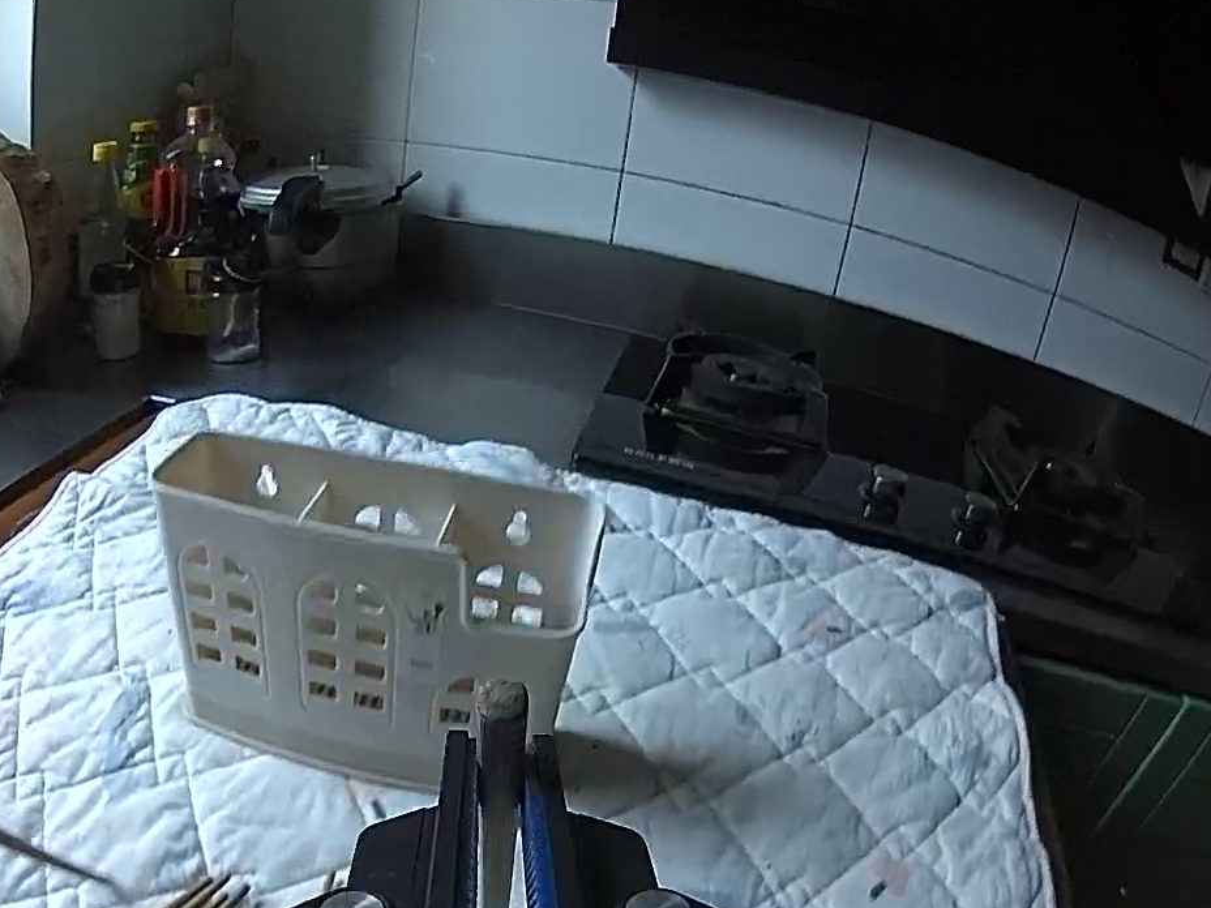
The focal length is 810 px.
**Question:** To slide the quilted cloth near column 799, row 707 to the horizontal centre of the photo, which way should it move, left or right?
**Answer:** Left.

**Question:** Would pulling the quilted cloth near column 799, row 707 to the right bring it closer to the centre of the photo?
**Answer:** No.

